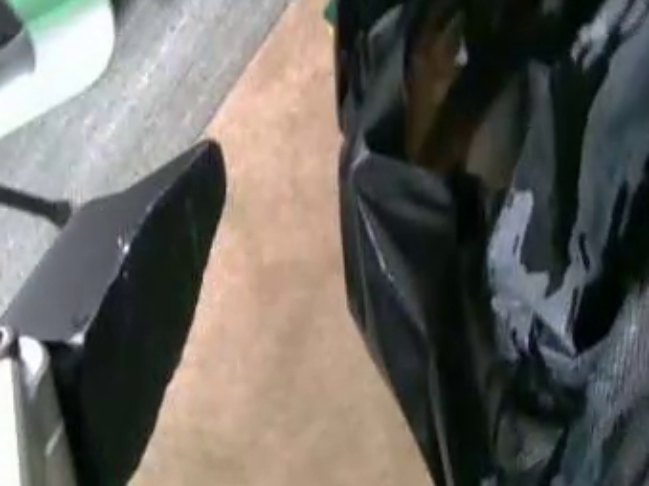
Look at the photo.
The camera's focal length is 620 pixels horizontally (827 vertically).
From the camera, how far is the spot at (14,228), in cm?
102.7
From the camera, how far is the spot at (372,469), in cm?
56.5
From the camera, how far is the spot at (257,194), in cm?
77.6
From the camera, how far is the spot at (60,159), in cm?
104.1
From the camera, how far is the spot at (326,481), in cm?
58.7
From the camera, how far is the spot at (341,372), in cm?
62.1
